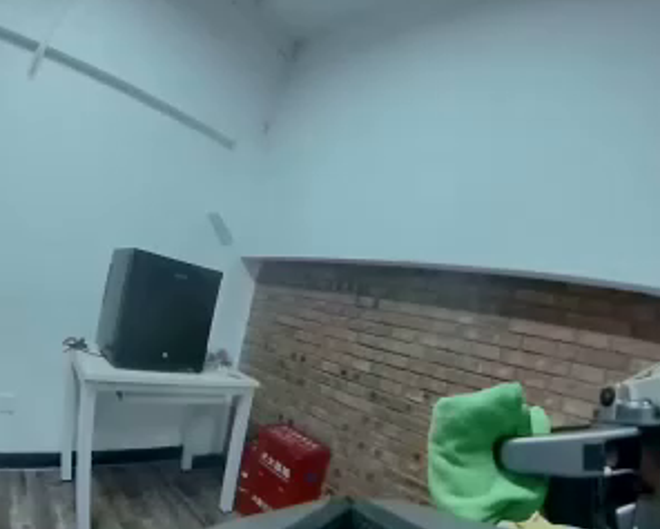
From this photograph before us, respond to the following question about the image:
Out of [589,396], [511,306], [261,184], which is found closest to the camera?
[589,396]

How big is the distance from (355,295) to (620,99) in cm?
139.0

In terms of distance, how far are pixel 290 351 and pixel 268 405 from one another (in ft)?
1.165

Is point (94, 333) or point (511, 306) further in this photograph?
point (94, 333)

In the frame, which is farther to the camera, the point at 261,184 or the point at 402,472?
the point at 261,184

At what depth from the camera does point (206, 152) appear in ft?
6.941

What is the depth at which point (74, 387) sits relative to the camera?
1.463 m

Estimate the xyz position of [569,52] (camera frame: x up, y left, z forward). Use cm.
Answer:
(92.5, -96.1, 114.6)

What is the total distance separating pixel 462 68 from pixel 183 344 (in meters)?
1.803

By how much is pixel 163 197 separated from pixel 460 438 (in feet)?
6.910

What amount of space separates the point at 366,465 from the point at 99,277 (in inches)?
66.46

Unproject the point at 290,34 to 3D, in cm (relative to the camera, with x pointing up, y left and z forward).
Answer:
(180.4, 31.1, 247.3)

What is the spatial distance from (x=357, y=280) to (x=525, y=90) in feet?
3.694

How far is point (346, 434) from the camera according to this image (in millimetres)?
1423

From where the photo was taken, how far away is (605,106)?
1005 millimetres

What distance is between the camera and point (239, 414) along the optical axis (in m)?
1.546

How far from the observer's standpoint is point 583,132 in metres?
1.041

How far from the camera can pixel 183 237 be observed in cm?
202.8

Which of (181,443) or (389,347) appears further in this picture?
(181,443)

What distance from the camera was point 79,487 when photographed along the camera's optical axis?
3.234ft

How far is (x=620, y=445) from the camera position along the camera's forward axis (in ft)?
0.544

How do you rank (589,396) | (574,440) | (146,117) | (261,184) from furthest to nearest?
(261,184), (146,117), (589,396), (574,440)

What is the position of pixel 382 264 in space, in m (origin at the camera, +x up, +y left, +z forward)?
(0.003, -0.232, 1.498)
